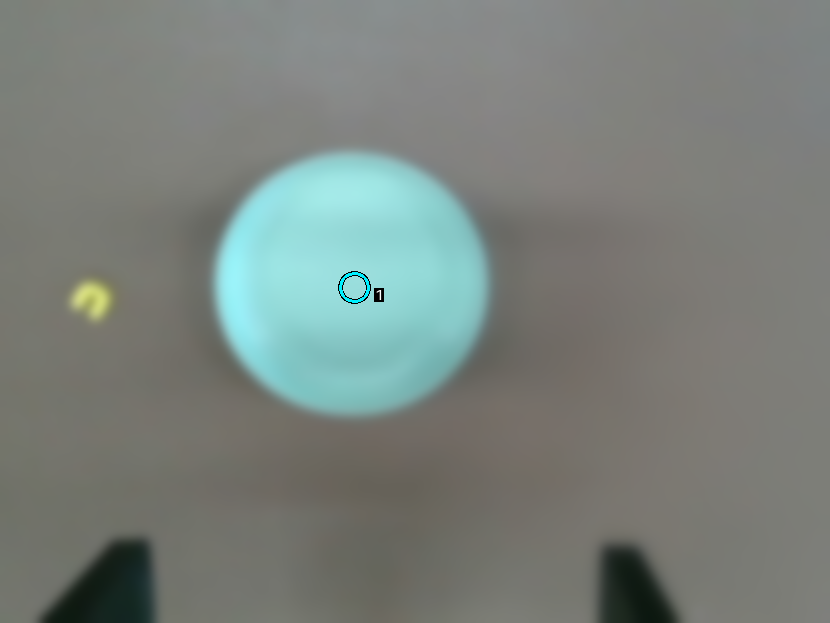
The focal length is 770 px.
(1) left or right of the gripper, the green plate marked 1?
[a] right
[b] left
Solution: b
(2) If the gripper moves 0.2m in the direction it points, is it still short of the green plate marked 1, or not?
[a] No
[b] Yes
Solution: b
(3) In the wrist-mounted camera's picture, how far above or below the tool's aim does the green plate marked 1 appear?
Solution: up 0.011m
